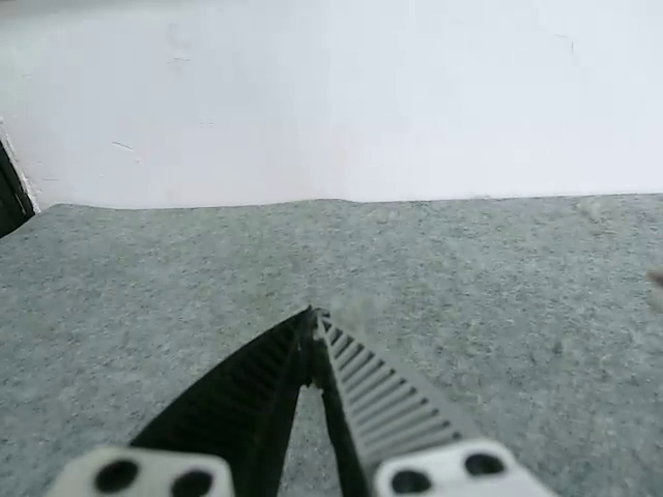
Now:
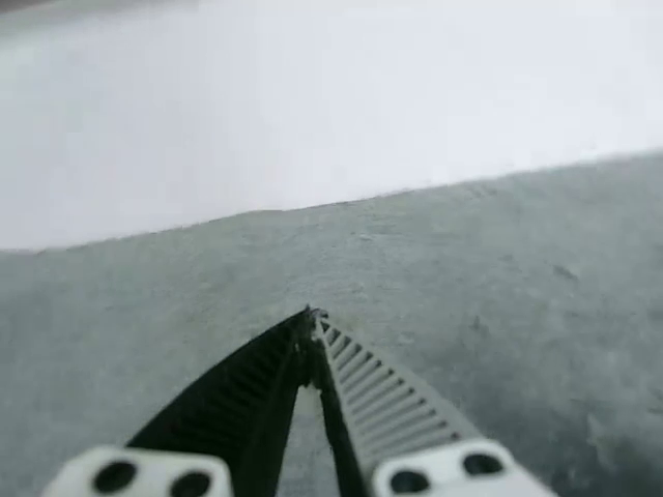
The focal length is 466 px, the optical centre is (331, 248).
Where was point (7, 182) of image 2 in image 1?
[101, 146]
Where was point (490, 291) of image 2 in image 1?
[575, 313]
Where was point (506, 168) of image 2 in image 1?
[599, 185]
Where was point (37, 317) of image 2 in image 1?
[118, 276]
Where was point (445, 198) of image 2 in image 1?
[530, 209]
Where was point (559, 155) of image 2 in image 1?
[660, 179]
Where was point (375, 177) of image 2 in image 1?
[456, 180]
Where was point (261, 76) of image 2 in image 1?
[356, 66]
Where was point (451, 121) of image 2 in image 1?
[546, 130]
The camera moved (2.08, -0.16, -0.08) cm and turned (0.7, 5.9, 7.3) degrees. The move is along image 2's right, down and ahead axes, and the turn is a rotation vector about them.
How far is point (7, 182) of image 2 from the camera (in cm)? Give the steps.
Match in image 1: (101, 146)
Lens distortion: small
Without the rotation = (101, 146) rotated by (-0.7, -5.9, -7.3) degrees = (27, 181)
Shift in x = 27 - 7 = 20 px
Pixels from centre = 27 - 331 = -304 px
Depth = (focal length × move right - pixels from centre × move ahead) / shift = (466 × 2.08 - (-304) × (-0.08)) / 20 = (969.28 - 24.32) / 20 = 944.96 / 20 = 47.2 cm
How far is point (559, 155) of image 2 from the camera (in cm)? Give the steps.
Match in image 1: (660, 179)
Lens distortion: small
Without the rotation = (660, 179) rotated by (-0.7, -5.9, -7.3) degrees = (582, 153)
Shift in x = 582 - 559 = 23 px
Pixels from centre = 582 - 331 = 251 px
Depth = (focal length × move right - pixels from centre × move ahead) / shift = (466 × 2.08 - 251 × (-0.08)) / 23 = (969.28 - (-20.08)) / 23 = 989.36 / 23 = 43.0 cm
